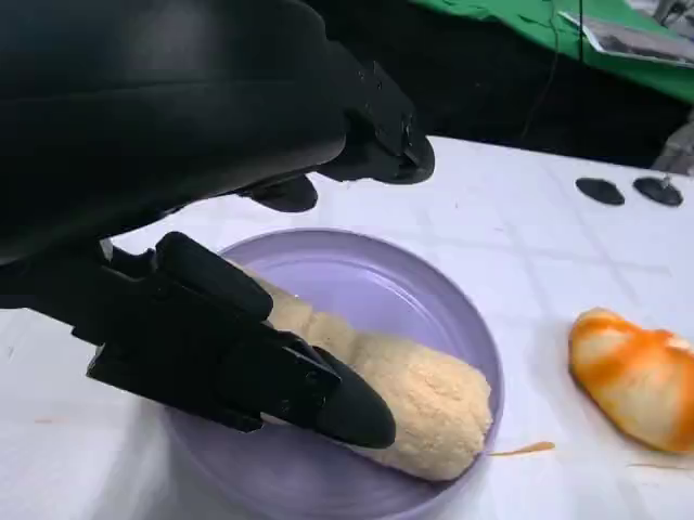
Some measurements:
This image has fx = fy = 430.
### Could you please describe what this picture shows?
A black robotic gripper is over a beige, roll-shaped item on a purple plate on a white surface, with a white and orange object to the right and a green covering in the background.

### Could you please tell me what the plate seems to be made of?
The plate seems to be made of plastic.

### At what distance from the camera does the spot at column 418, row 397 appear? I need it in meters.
Its depth is about 0.190m.

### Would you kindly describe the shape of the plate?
The plate is round.

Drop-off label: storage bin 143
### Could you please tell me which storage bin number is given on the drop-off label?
The label gives storage bin number 143.

